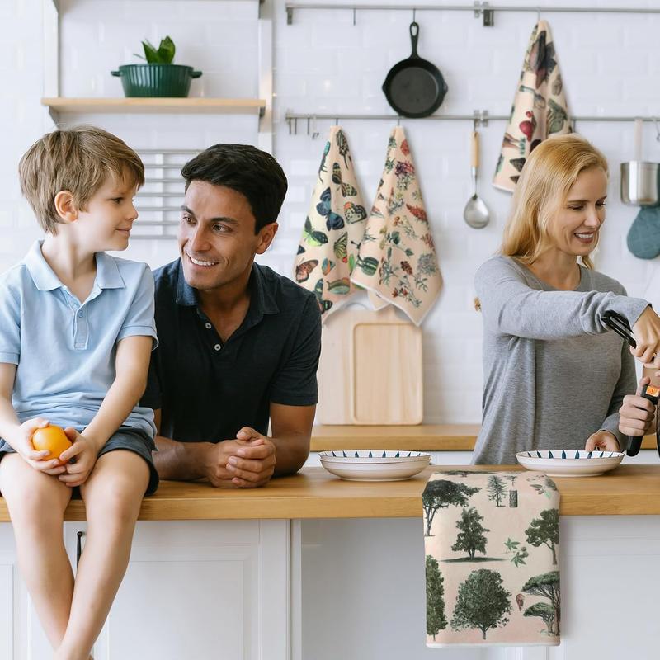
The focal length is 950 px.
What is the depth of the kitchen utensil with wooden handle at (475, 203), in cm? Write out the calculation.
Edges: (472, 130), (484, 227)
Real size ≈ 36.1 cm
Size in pixels = √((484 - 472)² + (227 - 130)²) = 98 px
Depth = focal length · real size / size in pixels = 950 · 36.1 / 98 = 349.9 cm
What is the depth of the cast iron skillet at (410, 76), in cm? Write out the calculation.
Edges: (409, 25), (444, 98)
Real size ≈ 29.7 cm
Size in pixels = √((444 - 409)² + (98 - 25)²) = 81 px
Depth = focal length · real size / size in pixels = 950 · 29.7 / 81 = 348.3 cm
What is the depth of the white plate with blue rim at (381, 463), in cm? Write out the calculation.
Edges: (320, 463), (430, 463)
Real size ≈ 19.0 cm
Size in pixels = 430 - 320 = 110 px
Depth = focal length · real size / size in pixels = 950 · 19.0 / 110 = 164.1 cm
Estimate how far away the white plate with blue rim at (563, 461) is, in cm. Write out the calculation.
Edges: (517, 461), (621, 461)
Real size ≈ 18.4 cm
Size in pixels = 621 - 517 = 104 px
Depth = focal length · real size / size in pixels = 950 · 18.4 / 104 = 168.1 cm
